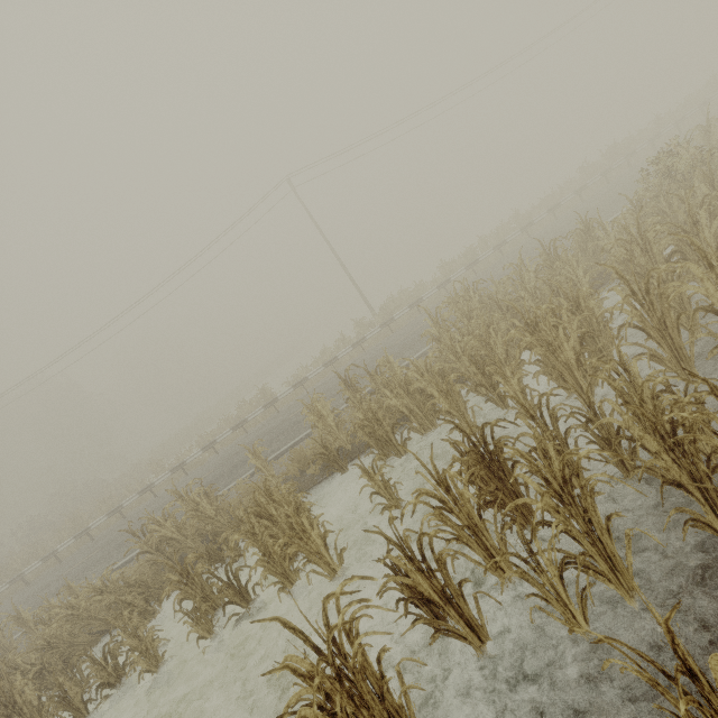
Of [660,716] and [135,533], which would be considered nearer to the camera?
[660,716]

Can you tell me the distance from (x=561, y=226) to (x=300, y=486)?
17.3 metres

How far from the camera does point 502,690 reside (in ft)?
10.8

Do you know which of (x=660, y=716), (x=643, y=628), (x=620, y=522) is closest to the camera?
(x=660, y=716)

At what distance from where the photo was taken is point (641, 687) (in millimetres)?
2727

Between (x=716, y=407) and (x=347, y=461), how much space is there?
22.4ft

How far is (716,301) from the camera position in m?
4.18

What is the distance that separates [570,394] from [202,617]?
7.60 metres

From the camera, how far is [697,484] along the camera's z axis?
9.49 ft

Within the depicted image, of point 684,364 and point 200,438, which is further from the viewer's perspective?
point 200,438

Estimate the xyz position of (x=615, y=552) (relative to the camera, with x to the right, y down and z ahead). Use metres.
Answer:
(2.21, 1.67, 3.10)

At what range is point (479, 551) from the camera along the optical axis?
13.0 ft

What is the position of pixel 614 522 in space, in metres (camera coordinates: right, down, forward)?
(2.81, 1.80, 3.95)

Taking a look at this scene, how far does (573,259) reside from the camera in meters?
8.38

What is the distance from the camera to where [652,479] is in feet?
13.4

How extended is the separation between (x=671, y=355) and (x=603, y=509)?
2.35 m

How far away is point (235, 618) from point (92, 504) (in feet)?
91.1

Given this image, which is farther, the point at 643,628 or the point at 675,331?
the point at 675,331

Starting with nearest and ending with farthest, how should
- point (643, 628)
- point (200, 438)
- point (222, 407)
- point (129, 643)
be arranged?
point (643, 628)
point (129, 643)
point (200, 438)
point (222, 407)

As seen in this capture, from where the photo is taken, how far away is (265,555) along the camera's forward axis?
20.1 feet

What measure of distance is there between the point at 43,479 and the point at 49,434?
804 centimetres

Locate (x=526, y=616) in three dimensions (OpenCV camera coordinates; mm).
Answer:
(1721, 2642, 3684)
